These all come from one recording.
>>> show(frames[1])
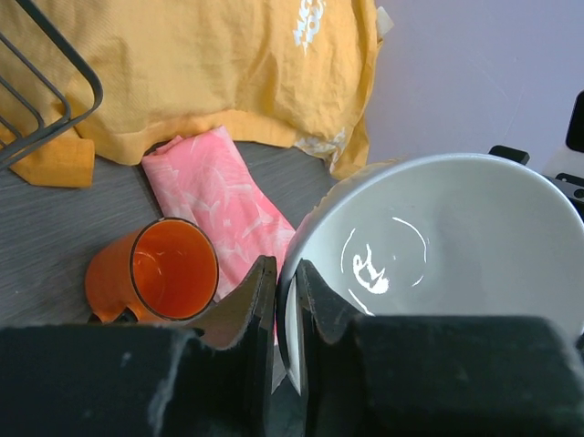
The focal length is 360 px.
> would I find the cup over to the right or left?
Left.
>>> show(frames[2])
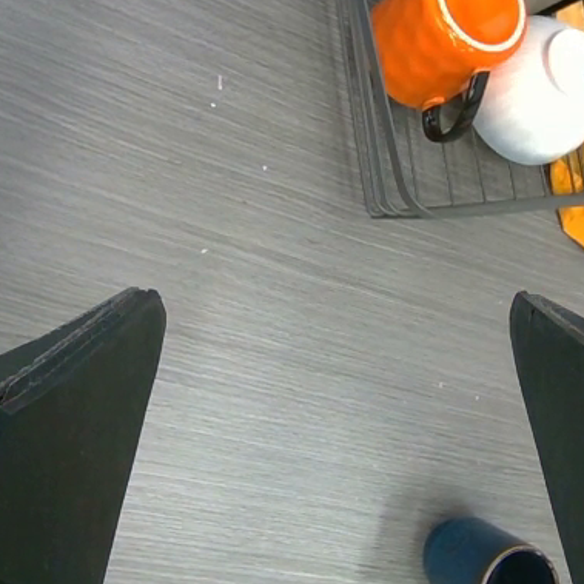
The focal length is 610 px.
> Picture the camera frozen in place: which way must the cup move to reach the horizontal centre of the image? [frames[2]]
Left.
